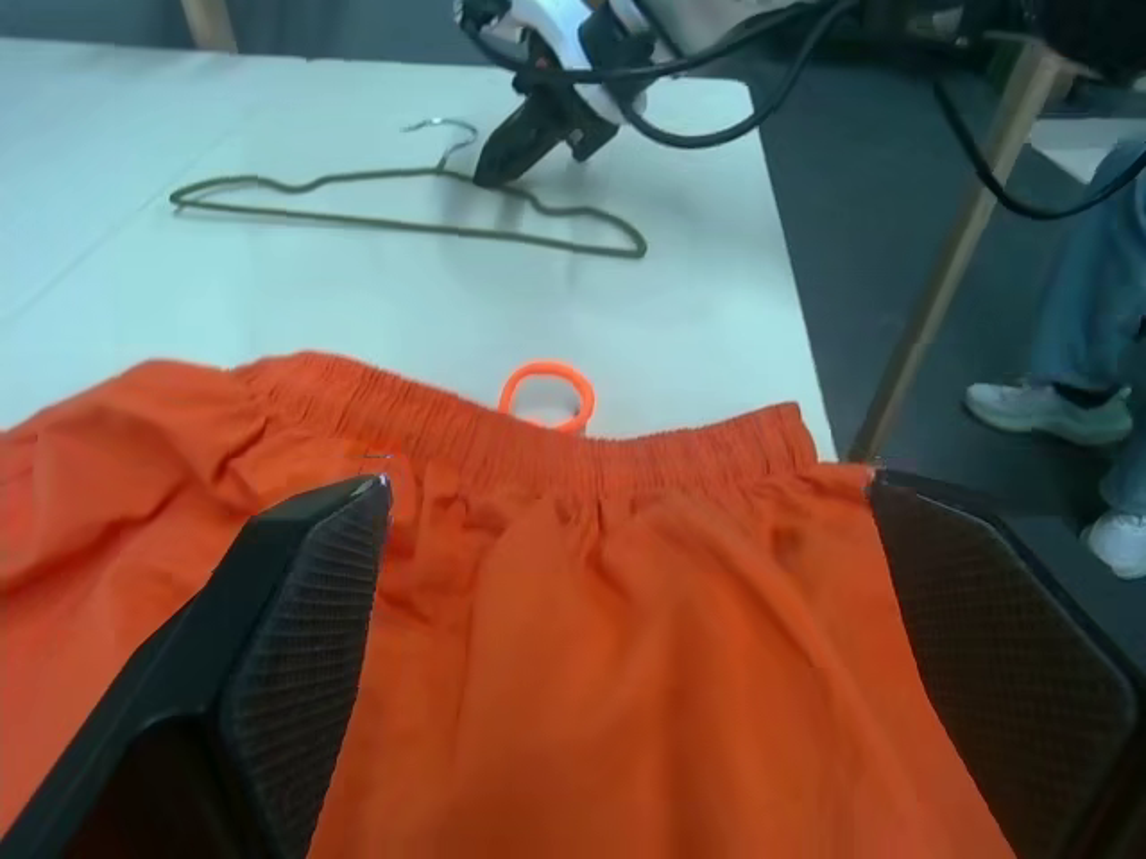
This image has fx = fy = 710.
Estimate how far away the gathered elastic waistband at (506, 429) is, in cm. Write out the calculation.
Real span ≈ 19.5 cm
Edge pixels: (264, 404), (814, 462)
Span in the image = √((814 − 264)² + (462 − 404)²) = 553 px
Distance from the camera = focal length × real span / span in the image = 710 × 19.5 / 553 = 25.0 cm
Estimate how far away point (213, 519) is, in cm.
23.5
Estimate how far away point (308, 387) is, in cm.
24.4
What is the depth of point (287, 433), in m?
0.24
